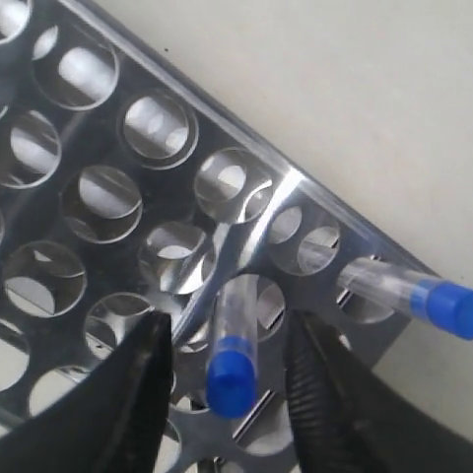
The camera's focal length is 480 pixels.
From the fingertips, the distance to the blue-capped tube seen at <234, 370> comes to 1.2 cm.
